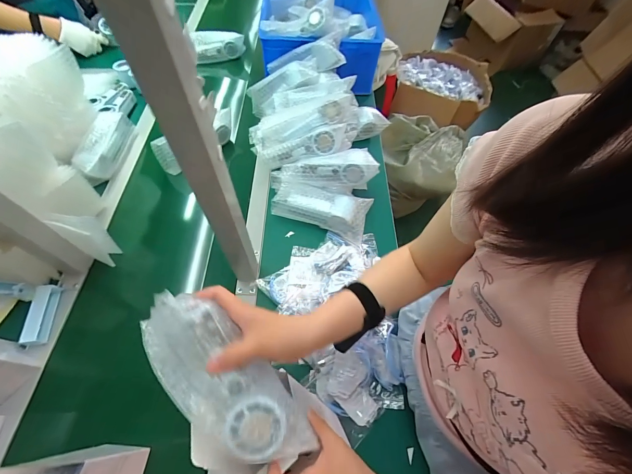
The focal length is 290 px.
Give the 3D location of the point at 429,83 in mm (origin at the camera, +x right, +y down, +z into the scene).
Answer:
(598, -812, 1531)

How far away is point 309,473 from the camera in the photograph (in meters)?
0.282

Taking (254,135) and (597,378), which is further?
(254,135)

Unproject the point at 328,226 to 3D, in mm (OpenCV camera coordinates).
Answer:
(28, -22, 632)

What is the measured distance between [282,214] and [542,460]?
0.540 metres

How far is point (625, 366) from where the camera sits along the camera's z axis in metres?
0.156

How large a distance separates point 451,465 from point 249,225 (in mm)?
619

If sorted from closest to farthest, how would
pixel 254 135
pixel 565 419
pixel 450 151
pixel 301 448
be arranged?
pixel 565 419, pixel 301 448, pixel 254 135, pixel 450 151

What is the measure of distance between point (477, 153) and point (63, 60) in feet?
2.546

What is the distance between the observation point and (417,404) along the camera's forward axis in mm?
420

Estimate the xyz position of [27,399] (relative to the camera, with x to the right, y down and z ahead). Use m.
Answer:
(-0.474, 0.267, 0.476)

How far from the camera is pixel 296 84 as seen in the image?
2.410ft

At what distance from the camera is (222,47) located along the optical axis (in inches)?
36.98

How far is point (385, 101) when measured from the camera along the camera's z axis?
1451mm

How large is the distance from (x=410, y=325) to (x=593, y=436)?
34.4 centimetres

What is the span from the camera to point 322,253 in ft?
2.030

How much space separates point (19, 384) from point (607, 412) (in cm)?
71.9

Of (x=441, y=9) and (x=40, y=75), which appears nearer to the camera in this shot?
(x=40, y=75)

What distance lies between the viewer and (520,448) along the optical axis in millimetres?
210

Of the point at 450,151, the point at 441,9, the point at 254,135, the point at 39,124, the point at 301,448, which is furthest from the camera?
the point at 441,9

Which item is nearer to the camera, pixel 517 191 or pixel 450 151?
pixel 517 191

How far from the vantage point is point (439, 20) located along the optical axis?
70.84 inches

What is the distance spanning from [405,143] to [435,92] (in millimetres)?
412
